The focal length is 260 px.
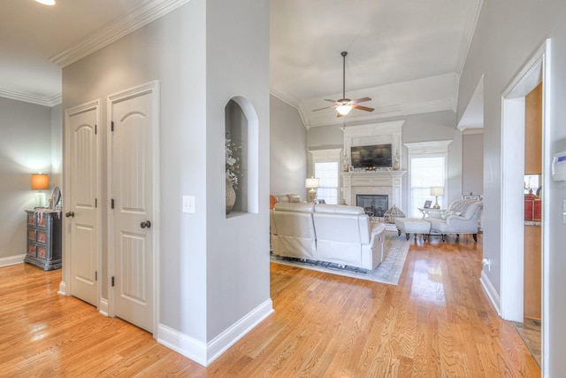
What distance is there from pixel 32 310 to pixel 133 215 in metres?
1.68

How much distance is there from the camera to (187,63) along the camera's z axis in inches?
79.9

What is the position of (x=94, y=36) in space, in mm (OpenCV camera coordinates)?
(-1938, -1562, 2699)

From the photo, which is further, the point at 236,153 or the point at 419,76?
the point at 419,76

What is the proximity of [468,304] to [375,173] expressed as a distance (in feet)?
17.5

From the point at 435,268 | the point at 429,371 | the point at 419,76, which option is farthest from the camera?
the point at 419,76

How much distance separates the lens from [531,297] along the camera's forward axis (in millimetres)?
2457

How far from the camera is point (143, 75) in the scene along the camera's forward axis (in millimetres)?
2324

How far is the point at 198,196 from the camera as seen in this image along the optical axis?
6.45 ft

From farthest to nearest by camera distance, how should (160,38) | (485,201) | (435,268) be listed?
(435,268)
(485,201)
(160,38)

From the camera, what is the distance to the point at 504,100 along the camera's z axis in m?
2.46

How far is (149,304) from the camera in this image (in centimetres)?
231

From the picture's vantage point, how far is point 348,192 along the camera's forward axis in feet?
26.9

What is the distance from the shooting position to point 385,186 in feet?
25.5

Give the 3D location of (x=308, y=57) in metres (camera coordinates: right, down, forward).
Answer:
(0.51, -2.65, 5.32)

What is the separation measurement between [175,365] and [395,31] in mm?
5329

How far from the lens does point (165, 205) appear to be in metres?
2.17

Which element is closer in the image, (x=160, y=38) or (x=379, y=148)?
(x=160, y=38)

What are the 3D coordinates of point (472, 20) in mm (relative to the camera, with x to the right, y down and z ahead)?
(2844, -2519, 3941)

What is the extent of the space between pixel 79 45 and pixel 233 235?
109 inches

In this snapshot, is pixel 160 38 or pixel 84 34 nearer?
pixel 160 38

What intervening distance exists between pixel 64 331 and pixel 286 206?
2.94 meters

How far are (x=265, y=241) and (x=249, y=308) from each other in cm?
63
